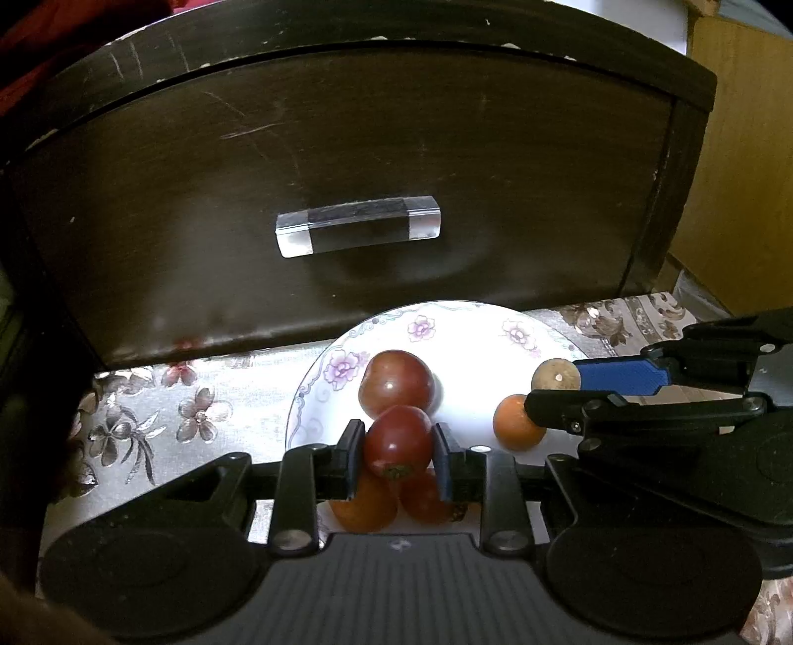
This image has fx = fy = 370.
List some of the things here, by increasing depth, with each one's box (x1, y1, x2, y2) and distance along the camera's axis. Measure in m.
1. dark wooden headboard: [0, 0, 716, 367], 0.156 m
2. orange tomato: [493, 394, 546, 451], 0.185 m
3. white floral plate: [286, 301, 586, 465], 0.236 m

